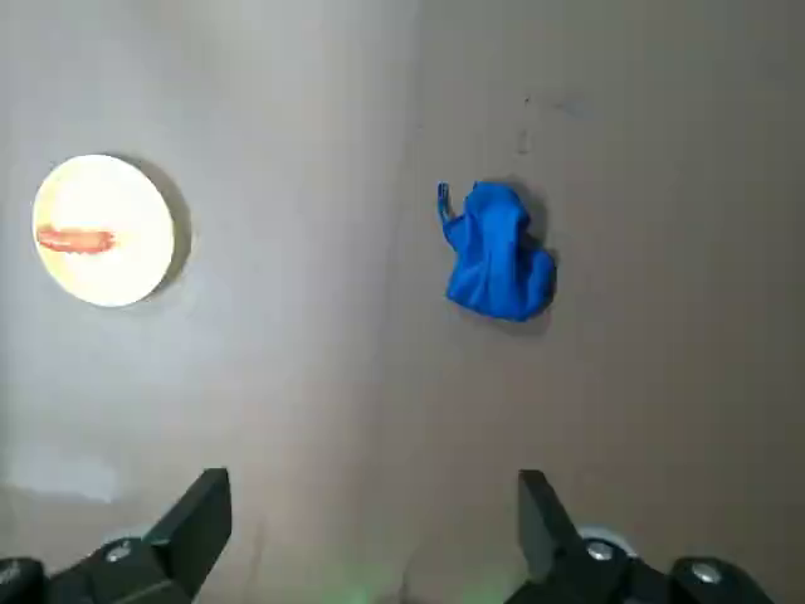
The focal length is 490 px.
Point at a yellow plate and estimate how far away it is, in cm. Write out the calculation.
Position in the image: (102, 217)
Edges: (48, 175), (156, 284)
Span in pixels = sqrt((156 - 48)^2 + (284 - 175)^2) = 153 px
Actual span: about 18.7 cm
Distance from the camera = focal length * actual span / span in pixels = 490 * 18.7 / 153 = 59.9 cm
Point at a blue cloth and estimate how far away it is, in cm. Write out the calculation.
Position in the image: (505, 276)
Edges: (491, 183), (505, 319)
Span in pixels = sqrt((505 - 491)^2 + (319 - 183)^2) = 137 px
Actual span: about 15.4 cm
Distance from the camera = focal length * actual span / span in pixels = 490 * 15.4 / 137 = 55.1 cm
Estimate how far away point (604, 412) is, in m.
0.59
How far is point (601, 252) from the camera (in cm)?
56.2
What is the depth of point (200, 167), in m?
0.59
